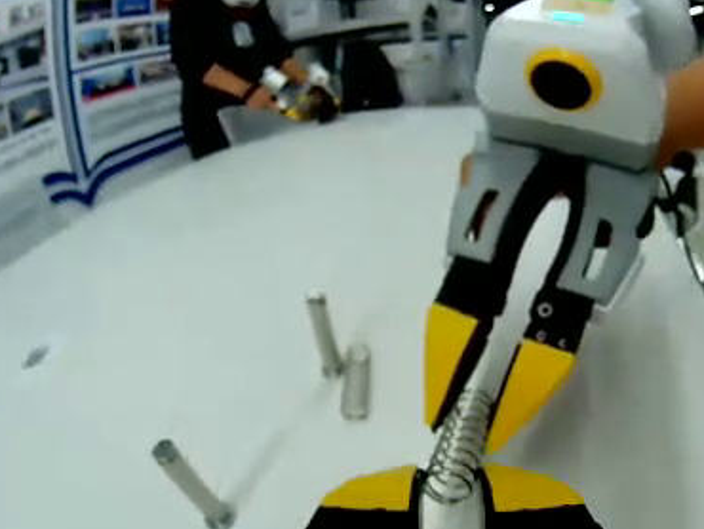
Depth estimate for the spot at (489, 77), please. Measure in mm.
135
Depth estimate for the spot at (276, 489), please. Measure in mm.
182
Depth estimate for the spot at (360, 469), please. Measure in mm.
187
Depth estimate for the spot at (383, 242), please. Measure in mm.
424
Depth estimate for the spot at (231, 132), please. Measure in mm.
1366
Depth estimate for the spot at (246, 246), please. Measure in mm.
477
